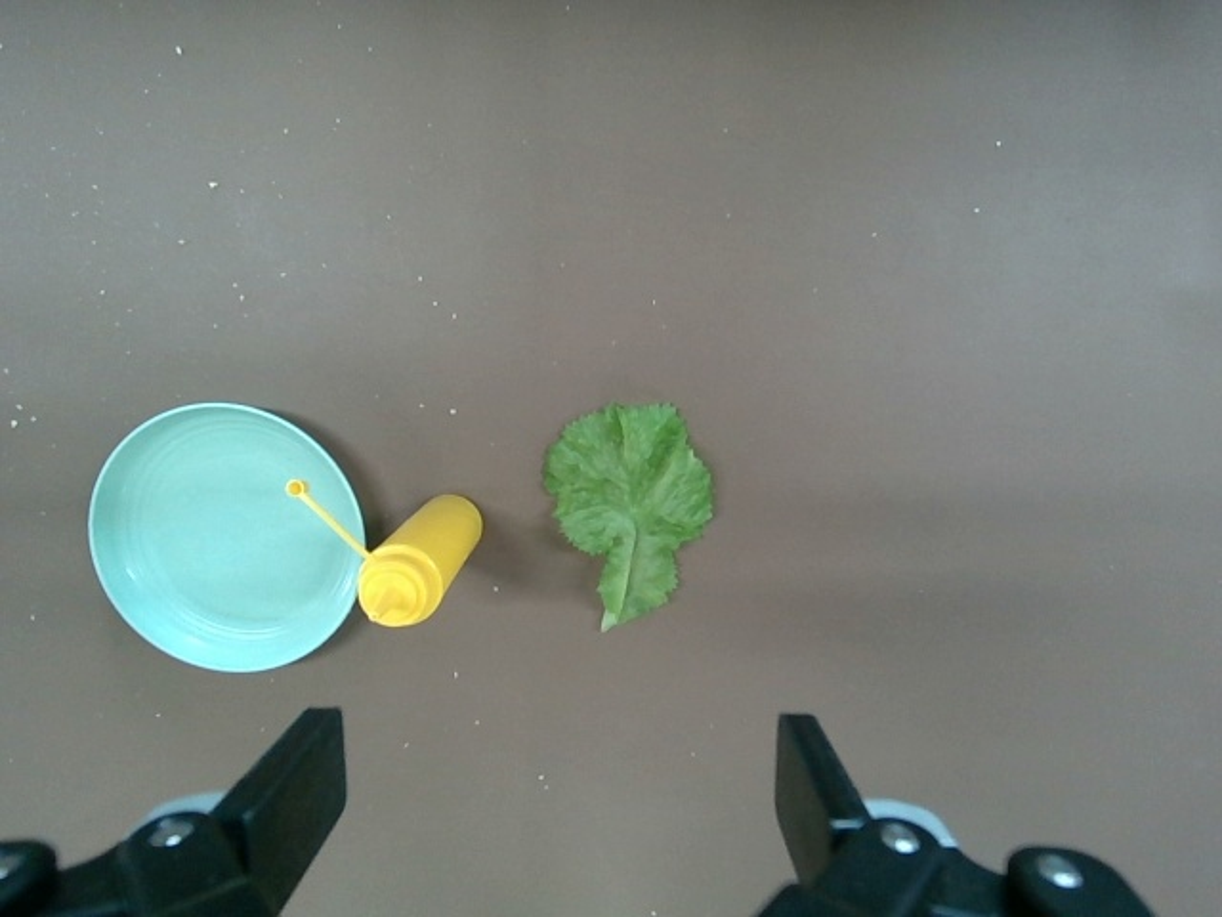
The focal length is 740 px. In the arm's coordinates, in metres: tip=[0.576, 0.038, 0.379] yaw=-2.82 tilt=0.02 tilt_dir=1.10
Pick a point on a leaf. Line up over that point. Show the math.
Leaf: at (625, 476)
Going straight down, the gripper lands at: (602, 478)
Gap right in the picture ≈ 0.016 m
Gap up in the picture ≈ 0.002 m
Picture right, in the arm's axes = (cos(yaw), sin(yaw)) = (cos(-2.82), sin(-2.82)) = (-0.949, -0.316)
Picture up, in the arm's axes = (-sin(yaw), cos(yaw)) = (0.316, -0.949)
Move = gap right × picture right + gap up × picture up = 0.016 × (-0.949, -0.316) + 0.002 × (0.316, -0.949) = (-0.015, -0.007) m
Target = tip + move = (0.576, 0.038) + (-0.015, -0.007) = (0.561, 0.031) m
Distance to move = √((-0.015)² + (-0.007)²) = 0.017 m
Lined up already (within 0.02 m)? 0.017 < 0.02, so yes
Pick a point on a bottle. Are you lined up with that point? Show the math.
Bottle: at (405, 577)
Going straight down, the gripper lands at: (602, 478)
Gap right in the picture ≈ -0.103 m
Gap up in the picture ≈ -0.031 m
Picture right, in the arm's axes = (cos(yaw), sin(yaw)) = (cos(-2.82), sin(-2.82)) = (-0.949, -0.316)
Picture up, in the arm's axes = (-sin(yaw), cos(yaw)) = (0.316, -0.949)
Move = gap right × picture right + gap up × picture up = -0.103 × (-0.949, -0.316) + (-0.031) × (0.316, -0.949) = (0.088, 0.062) m
Target = tip + move = (0.576, 0.038) + (0.088, 0.062) = (0.664, 0.100) m
Distance to move = √(0.088² + 0.062²) = 0.108 m
Lined up (within 0.02 m)? 0.108 ≥ 0.02, so no
